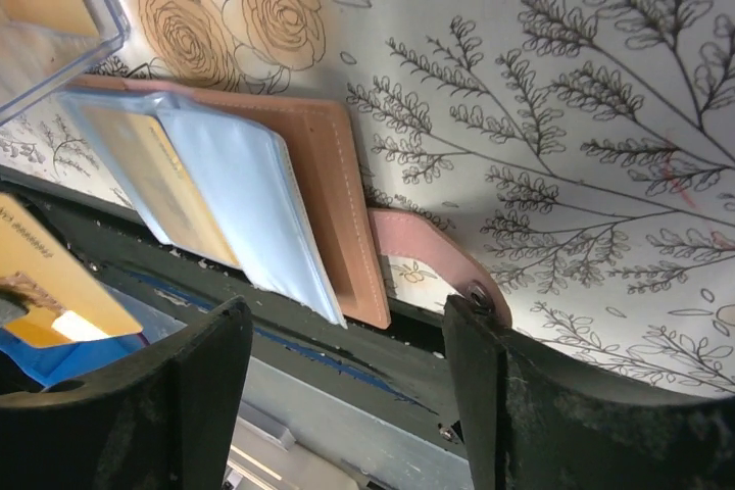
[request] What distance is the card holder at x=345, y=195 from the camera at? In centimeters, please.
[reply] Around 14 cm.
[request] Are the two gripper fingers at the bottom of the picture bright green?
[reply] No, they are black.
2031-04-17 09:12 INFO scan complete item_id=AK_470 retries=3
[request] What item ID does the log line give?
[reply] The item ID in the log line is AK_470.
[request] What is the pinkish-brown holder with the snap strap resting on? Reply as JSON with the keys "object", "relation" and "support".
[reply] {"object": "pinkish-brown holder", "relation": "on", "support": "white surface with a dark leaf and flower print"}
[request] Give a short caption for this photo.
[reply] Open card holder near a robot gripper
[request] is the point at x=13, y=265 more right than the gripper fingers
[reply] No.
